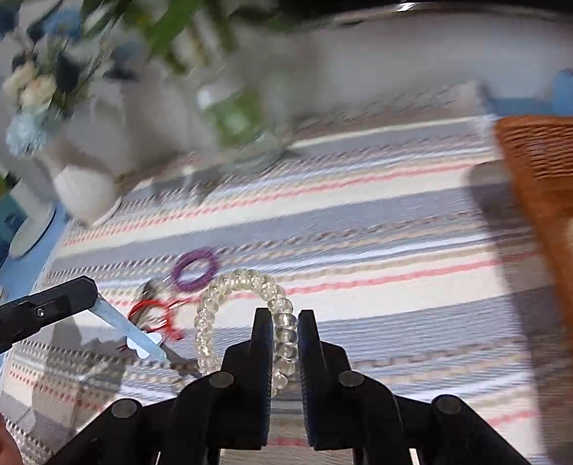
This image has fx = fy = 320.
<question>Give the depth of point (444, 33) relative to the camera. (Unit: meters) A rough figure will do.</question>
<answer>0.32</answer>
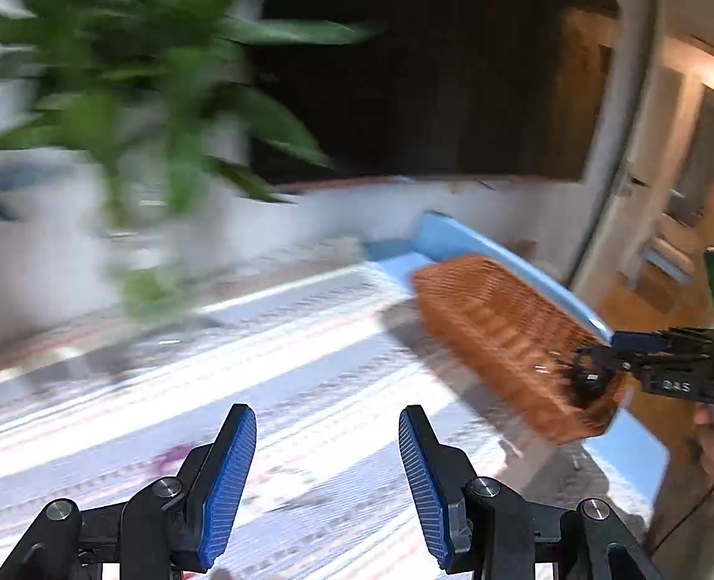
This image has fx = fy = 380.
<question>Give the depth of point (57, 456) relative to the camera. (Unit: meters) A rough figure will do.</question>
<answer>0.24</answer>
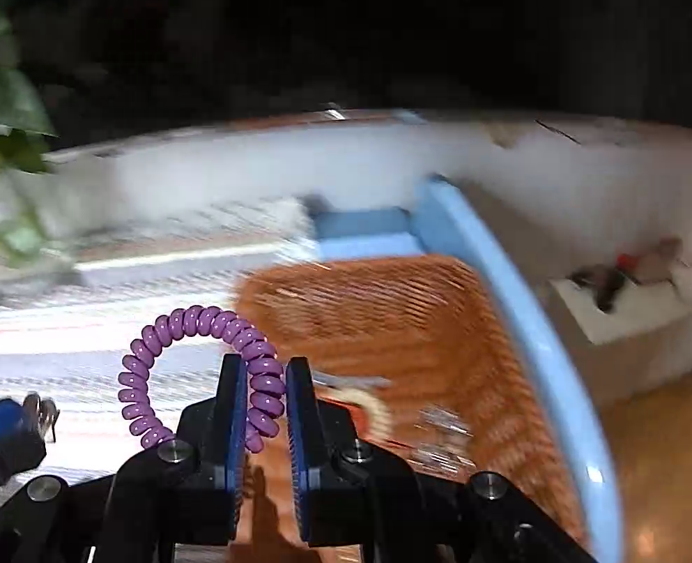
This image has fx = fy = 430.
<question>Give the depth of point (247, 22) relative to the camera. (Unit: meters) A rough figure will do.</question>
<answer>0.27</answer>
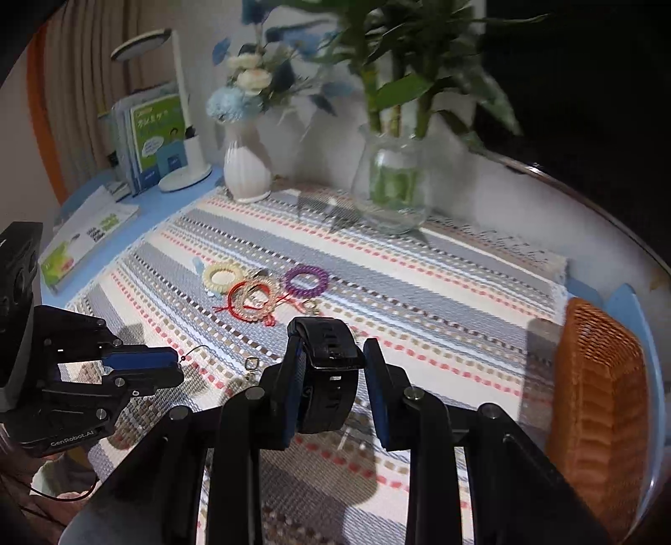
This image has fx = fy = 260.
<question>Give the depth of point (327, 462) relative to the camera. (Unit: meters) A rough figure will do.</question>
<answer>0.17</answer>
